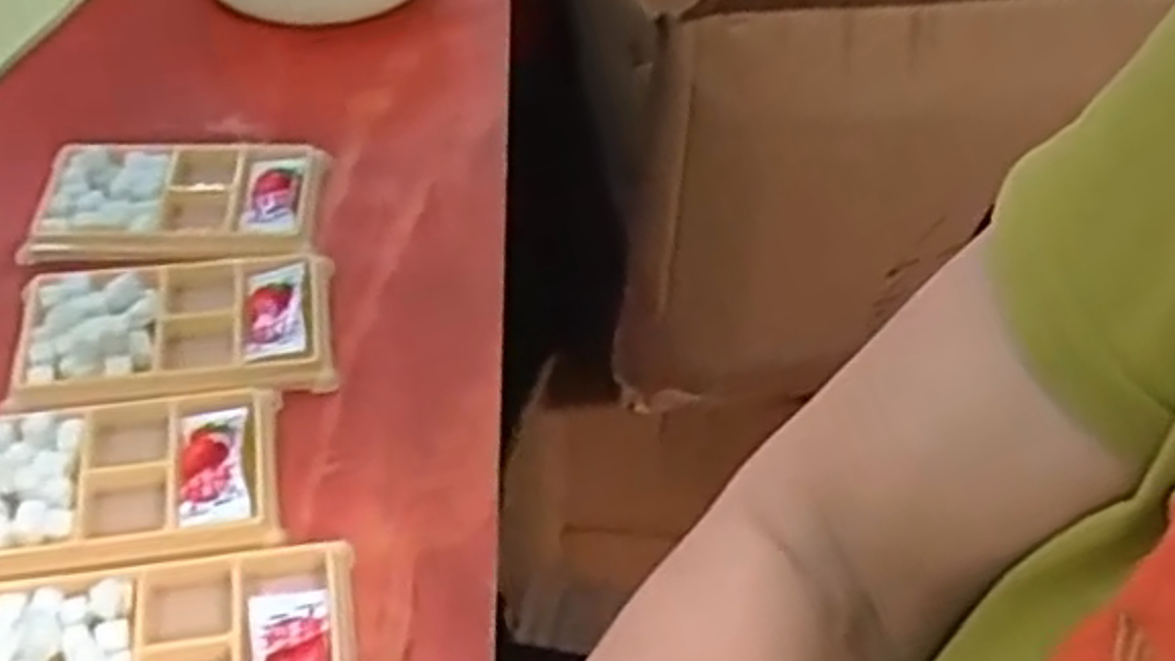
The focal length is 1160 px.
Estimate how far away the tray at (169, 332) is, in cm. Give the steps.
Opposite edges: (17, 340), (330, 321)
Physical size ~ 13.8 cm
Apparent size = sqrt((330 - 17)**2 + (340 - 321)**2) = 314 px
Distance from the camera = focal length * physical size / apparent size = 1160 * 13.8 / 314 = 51.0 cm
